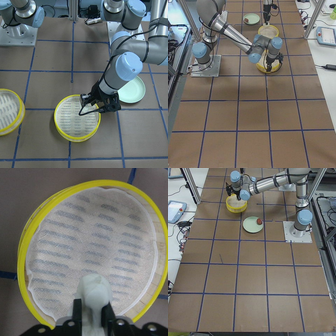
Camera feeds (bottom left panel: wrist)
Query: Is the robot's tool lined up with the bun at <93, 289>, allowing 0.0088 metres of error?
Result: No.
